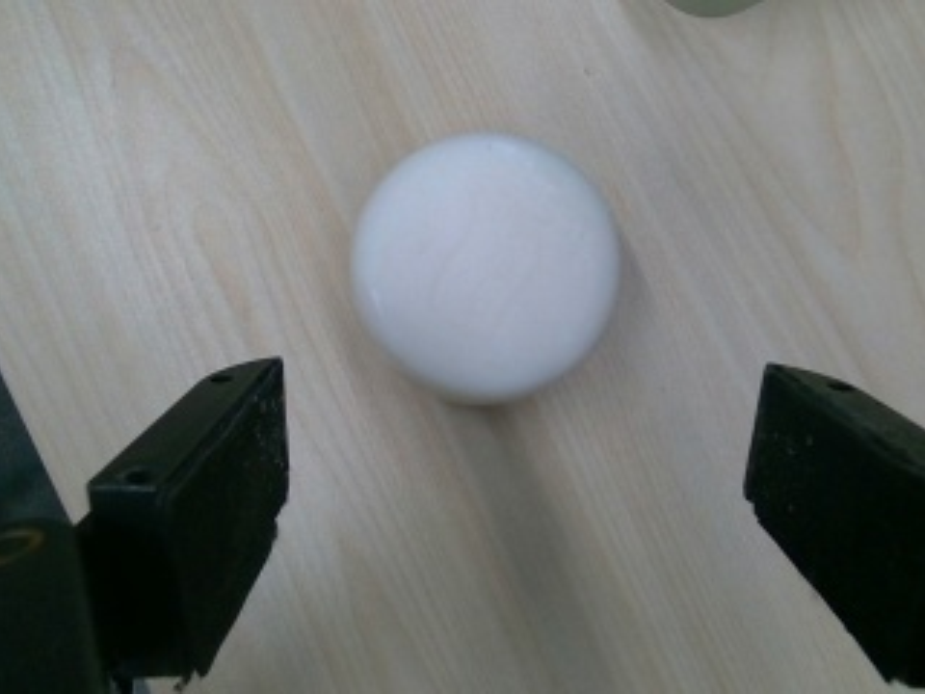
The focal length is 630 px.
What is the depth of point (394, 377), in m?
0.182
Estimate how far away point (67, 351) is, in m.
0.179
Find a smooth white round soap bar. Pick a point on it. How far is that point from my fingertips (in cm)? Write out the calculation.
Where the fingertips would meet: pixel (505, 383), depth ≈ 11.2 cm
Smooth white round soap bar: pixel (484, 264), depth ≈ 14.7 cm
Ahead = object depth − fingertip depth = 14.7 − 11.2 = 3.5 cm
Right of the fingertips ≈ -0.2 cm
Down from the fingertips ≈ -2.6 cm
Straight-line distance = √(ahead² + right² + down²) = √(3.5² + (-0.2)² + (-2.6)²) = 4.4 cm
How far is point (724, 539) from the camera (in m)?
0.185
